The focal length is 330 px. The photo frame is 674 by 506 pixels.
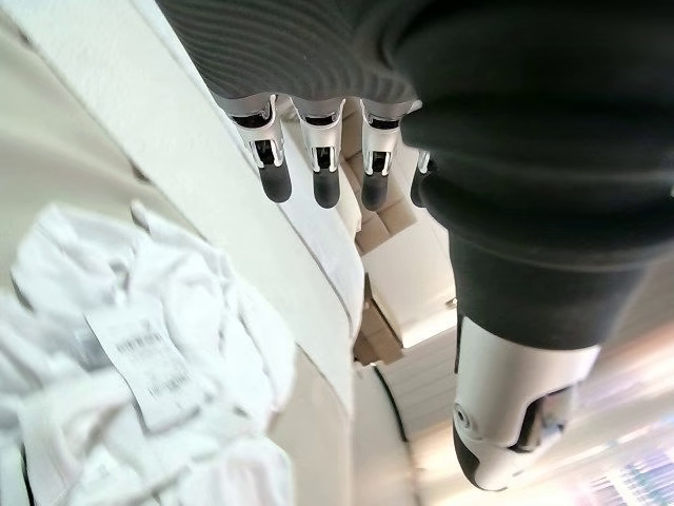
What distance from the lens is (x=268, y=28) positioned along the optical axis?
63 mm

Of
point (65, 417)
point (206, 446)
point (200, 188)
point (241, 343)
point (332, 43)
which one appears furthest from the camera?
point (200, 188)

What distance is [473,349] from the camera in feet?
0.231

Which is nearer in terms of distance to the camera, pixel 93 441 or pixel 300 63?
pixel 300 63

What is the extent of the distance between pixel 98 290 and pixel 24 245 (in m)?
0.059

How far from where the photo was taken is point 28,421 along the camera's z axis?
0.187 meters

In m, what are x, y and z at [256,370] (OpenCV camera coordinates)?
(-0.099, 0.103, 0.356)

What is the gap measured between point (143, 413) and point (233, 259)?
30.9 centimetres

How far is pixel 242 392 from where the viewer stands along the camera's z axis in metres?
0.323

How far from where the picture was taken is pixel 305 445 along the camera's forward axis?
453 millimetres

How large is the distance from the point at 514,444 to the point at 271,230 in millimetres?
682

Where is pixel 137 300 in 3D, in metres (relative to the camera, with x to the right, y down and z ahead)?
(-0.174, 0.021, 0.271)

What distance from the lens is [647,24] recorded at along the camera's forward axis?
0.036 m

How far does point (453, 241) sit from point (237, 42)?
0.061 meters

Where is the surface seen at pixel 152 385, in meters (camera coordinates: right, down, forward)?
(-0.139, 0.078, 0.233)

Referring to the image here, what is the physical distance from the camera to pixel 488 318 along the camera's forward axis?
0.064 meters

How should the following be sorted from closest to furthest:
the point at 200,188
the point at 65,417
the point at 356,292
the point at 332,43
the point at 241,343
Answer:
1. the point at 332,43
2. the point at 65,417
3. the point at 241,343
4. the point at 200,188
5. the point at 356,292

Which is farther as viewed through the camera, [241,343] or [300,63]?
[241,343]

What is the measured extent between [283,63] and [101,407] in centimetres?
23.2

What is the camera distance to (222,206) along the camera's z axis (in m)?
0.563

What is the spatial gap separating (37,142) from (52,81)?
0.111 m

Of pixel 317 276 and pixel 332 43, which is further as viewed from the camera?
pixel 317 276

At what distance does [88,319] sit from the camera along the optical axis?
239mm
